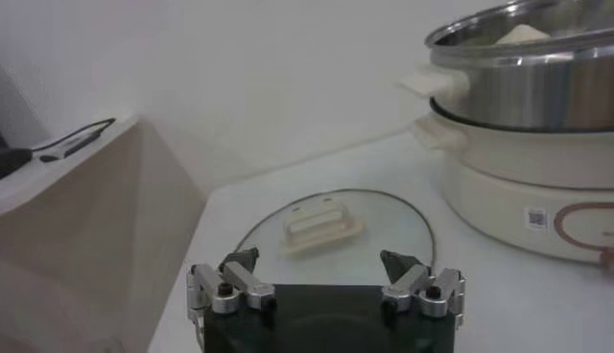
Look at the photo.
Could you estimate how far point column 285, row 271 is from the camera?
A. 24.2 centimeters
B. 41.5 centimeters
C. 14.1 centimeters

B. 41.5 centimeters

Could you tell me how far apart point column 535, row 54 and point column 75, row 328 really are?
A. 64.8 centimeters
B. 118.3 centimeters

B. 118.3 centimeters

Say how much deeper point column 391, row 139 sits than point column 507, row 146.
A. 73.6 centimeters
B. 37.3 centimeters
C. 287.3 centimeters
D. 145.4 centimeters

B. 37.3 centimeters

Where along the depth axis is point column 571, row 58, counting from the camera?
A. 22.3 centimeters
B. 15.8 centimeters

A. 22.3 centimeters

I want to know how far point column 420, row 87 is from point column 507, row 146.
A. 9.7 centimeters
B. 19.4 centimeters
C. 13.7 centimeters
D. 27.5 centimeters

A. 9.7 centimeters

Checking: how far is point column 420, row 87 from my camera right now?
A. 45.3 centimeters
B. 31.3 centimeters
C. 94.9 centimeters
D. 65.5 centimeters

B. 31.3 centimeters

